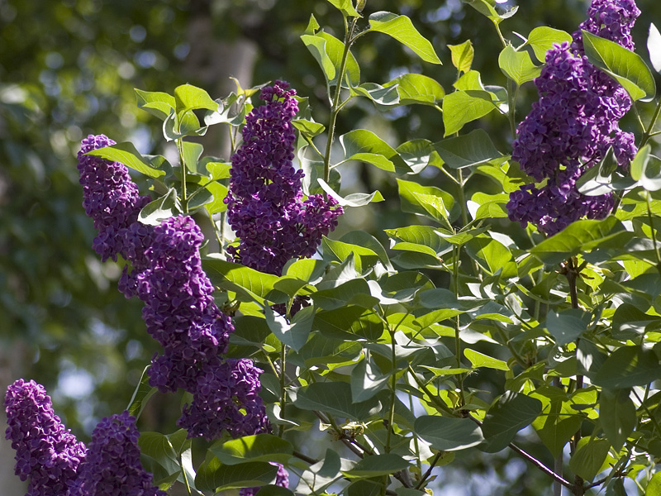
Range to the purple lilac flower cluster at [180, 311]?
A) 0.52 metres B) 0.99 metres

B

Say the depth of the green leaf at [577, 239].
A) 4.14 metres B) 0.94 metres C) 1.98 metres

B

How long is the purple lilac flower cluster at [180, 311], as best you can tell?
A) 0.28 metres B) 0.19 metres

A

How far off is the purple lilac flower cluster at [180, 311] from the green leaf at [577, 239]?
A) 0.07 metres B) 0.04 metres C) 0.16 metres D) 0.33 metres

D

